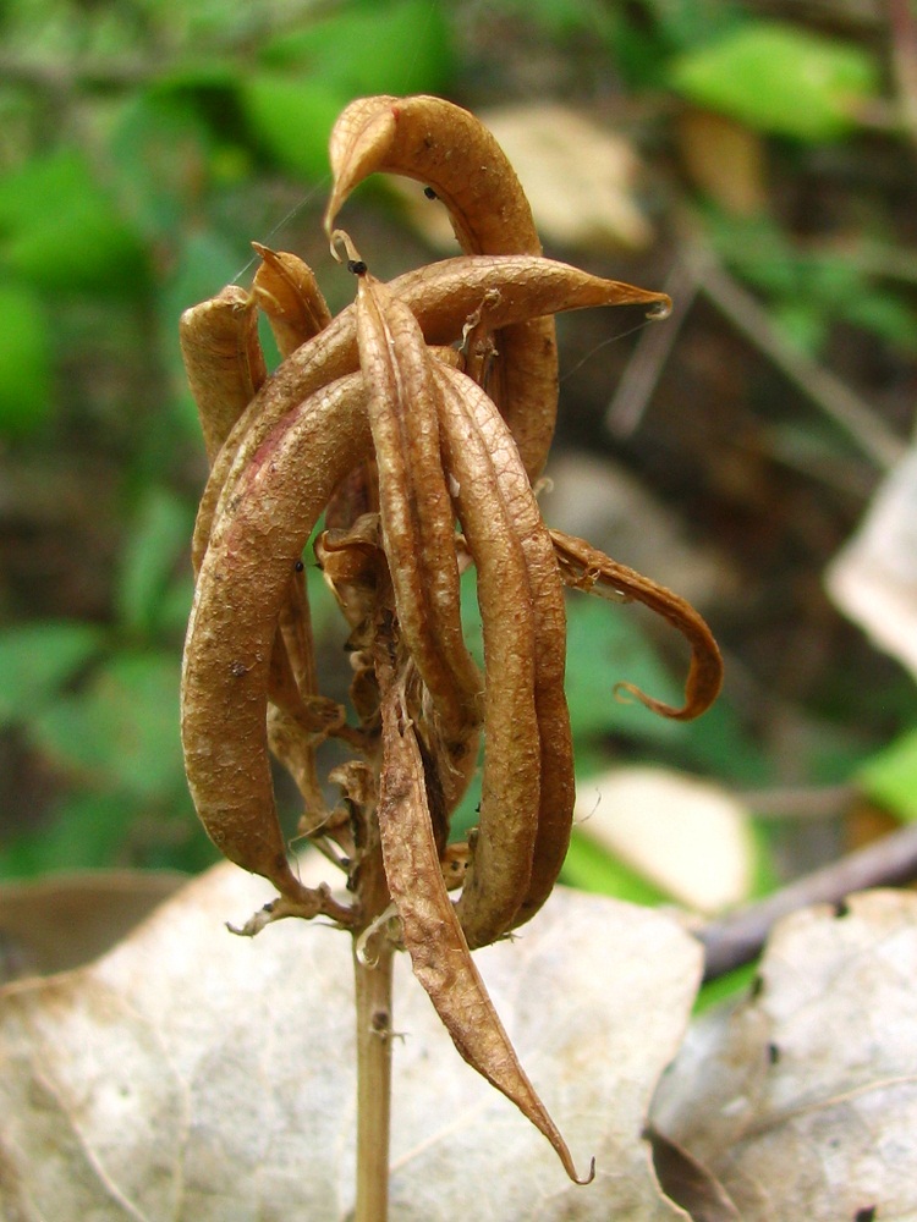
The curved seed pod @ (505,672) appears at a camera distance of 10.1 centimeters.
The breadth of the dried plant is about 2.7 centimeters.
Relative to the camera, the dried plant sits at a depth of 10.2 centimeters.
